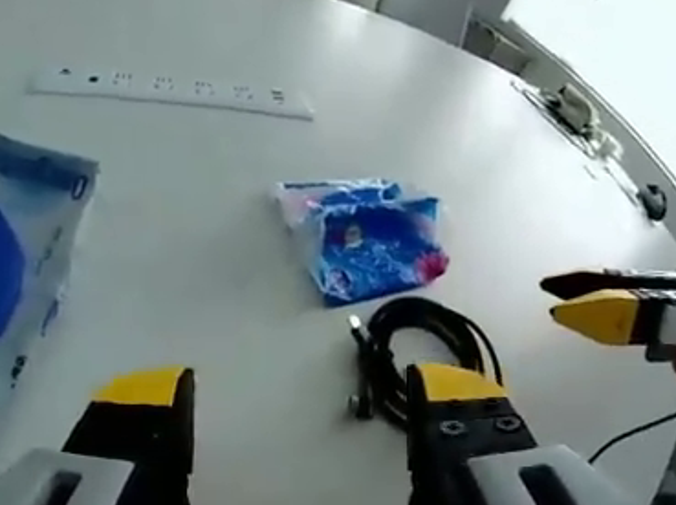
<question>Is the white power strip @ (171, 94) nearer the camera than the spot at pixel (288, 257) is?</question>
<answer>nope</answer>
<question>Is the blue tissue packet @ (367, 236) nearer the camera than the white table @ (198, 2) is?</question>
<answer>yep</answer>
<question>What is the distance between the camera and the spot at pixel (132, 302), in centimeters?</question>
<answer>19.3 centimeters</answer>
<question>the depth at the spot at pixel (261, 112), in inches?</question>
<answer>14.2 inches</answer>
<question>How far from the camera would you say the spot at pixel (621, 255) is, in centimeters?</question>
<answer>62.6 centimeters</answer>
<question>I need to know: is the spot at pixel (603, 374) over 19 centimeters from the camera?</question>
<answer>yep</answer>
